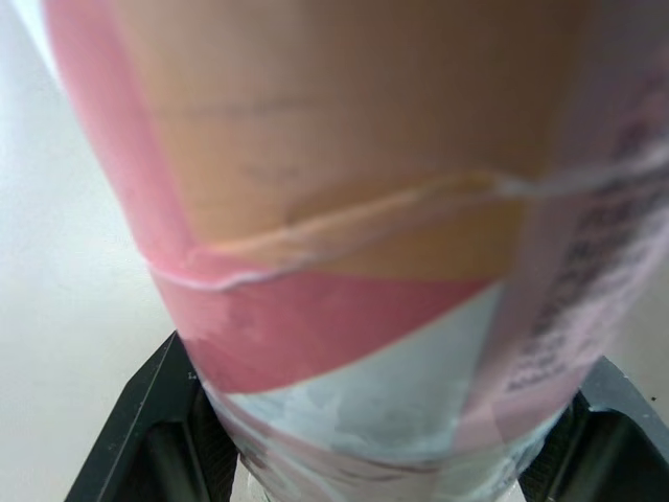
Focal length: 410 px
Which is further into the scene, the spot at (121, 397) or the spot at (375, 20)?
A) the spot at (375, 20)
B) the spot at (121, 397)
B) the spot at (121, 397)
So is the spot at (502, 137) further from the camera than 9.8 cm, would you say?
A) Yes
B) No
B) No
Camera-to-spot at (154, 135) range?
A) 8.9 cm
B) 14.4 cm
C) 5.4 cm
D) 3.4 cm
C) 5.4 cm
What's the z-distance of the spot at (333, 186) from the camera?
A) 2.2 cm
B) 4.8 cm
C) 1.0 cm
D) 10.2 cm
B) 4.8 cm
